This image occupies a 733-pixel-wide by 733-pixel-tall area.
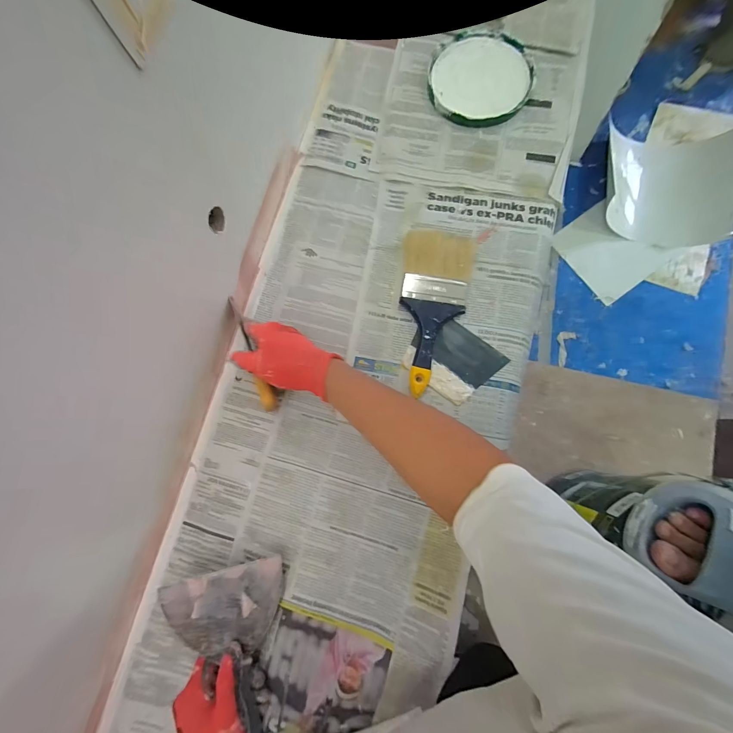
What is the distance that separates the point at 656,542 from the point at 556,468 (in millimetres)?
359

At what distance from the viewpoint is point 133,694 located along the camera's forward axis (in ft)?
1.378

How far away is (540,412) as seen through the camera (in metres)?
0.698

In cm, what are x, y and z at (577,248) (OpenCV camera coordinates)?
(93.4, -52.2, 140.8)

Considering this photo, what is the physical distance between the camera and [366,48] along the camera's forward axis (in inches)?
22.27

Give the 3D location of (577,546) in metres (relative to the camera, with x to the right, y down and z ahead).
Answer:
(0.140, 0.120, 0.211)

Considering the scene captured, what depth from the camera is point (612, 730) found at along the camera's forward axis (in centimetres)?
12.7

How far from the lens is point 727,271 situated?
1368 mm

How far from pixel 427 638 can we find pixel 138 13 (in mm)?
667

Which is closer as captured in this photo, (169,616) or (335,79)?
(169,616)

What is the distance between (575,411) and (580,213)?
1169mm

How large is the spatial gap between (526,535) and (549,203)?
50.3cm

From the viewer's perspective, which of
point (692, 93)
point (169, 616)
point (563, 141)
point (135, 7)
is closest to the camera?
point (135, 7)

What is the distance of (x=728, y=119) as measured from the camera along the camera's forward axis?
4.502 ft

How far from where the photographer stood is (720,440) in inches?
48.42

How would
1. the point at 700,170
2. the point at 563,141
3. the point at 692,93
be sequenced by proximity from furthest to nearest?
the point at 692,93, the point at 700,170, the point at 563,141

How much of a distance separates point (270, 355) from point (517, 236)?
1.361ft

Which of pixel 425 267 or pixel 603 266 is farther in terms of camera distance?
pixel 603 266

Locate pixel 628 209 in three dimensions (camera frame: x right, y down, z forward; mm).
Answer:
(1119, -672, 1358)

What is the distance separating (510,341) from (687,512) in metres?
0.268

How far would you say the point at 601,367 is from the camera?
1338 millimetres

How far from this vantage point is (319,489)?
1.472 feet

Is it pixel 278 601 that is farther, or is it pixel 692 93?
pixel 692 93
